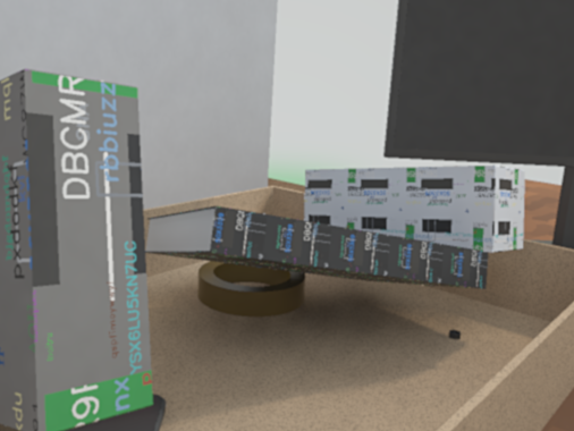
please estimate depth for the surface at (x=212, y=405)
Answer: 0.423m
please estimate depth for the book at (x=313, y=248)
Answer: 0.443m
please estimate depth for the box at (x=28, y=254)
Answer: 0.272m
please estimate depth for the surface at (x=87, y=112)
Answer: 0.296m
please estimate depth for the surface at (x=398, y=66)
Answer: 0.722m
